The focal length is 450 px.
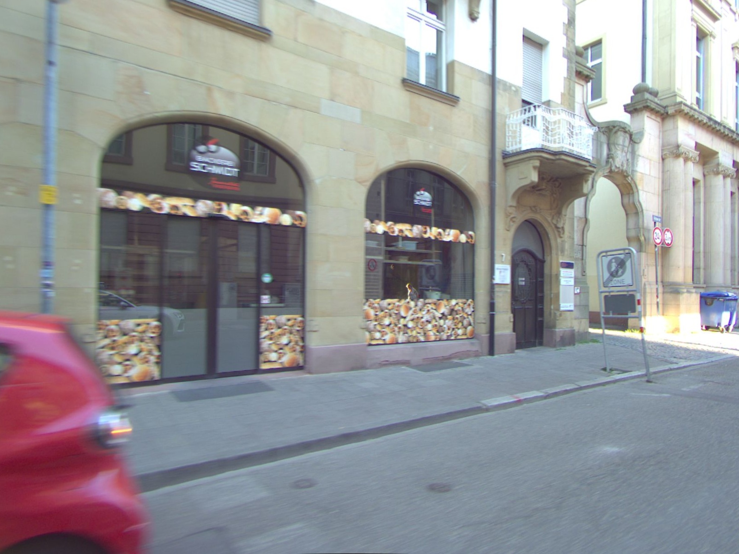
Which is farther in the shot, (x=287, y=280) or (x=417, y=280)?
(x=287, y=280)

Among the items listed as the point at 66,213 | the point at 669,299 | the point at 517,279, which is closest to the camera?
the point at 66,213

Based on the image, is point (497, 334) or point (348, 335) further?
point (497, 334)

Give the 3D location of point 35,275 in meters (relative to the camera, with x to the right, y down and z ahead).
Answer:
(-3.87, -0.01, 5.16)

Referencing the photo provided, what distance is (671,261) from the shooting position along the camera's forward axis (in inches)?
607

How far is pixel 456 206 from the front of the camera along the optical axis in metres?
10.3

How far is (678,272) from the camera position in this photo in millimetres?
15693

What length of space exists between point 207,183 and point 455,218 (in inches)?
224

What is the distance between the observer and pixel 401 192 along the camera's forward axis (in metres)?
11.9

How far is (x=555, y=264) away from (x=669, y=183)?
726cm

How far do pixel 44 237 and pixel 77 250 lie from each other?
16.8 inches

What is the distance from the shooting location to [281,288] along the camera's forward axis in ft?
64.2

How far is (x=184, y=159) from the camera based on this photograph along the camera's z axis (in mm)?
6326

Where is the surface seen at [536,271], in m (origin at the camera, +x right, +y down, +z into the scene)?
(4.20, -0.13, 11.62)

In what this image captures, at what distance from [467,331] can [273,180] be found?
5480 millimetres

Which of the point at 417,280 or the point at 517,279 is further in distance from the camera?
the point at 417,280

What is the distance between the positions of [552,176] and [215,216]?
327 inches

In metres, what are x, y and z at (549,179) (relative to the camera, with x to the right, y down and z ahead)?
(4.37, -2.28, 11.22)

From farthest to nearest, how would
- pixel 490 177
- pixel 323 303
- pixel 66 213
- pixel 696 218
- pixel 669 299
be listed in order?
pixel 696 218
pixel 669 299
pixel 490 177
pixel 323 303
pixel 66 213

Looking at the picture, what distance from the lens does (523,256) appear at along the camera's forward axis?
11.2 metres

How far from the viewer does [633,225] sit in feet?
49.0

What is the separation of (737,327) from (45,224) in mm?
20409

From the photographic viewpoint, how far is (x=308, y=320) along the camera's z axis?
726 cm
